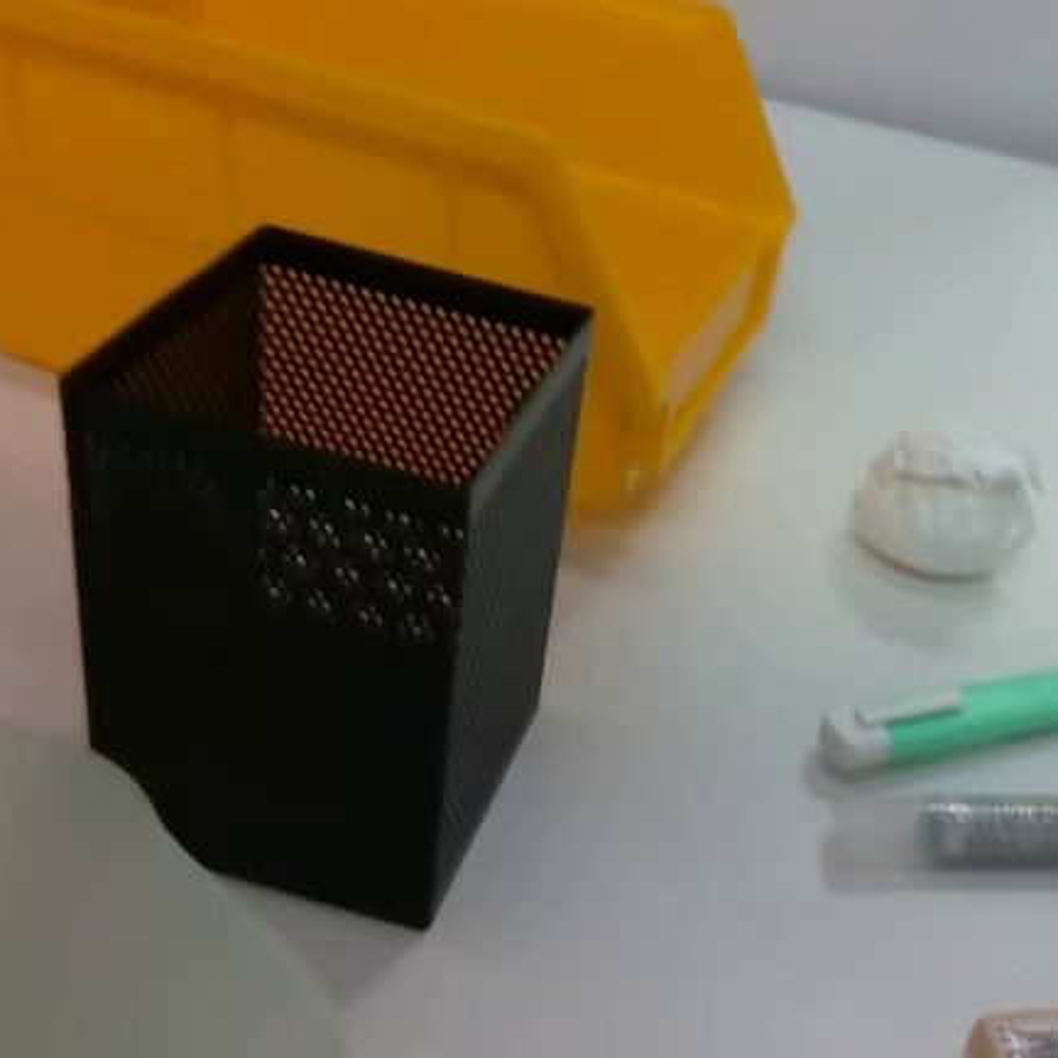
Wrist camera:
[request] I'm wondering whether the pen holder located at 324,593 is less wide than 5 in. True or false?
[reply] True.
